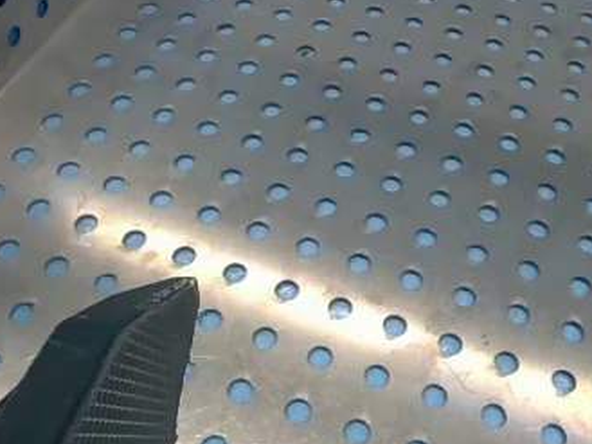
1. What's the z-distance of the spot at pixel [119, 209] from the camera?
~8.8 inches
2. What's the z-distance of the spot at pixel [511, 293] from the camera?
~8.3 inches
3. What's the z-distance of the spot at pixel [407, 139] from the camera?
~9.6 inches
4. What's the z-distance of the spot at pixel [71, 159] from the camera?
~9.2 inches
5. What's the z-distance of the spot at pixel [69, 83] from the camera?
~9.9 inches
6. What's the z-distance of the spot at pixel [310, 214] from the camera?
~8.8 inches
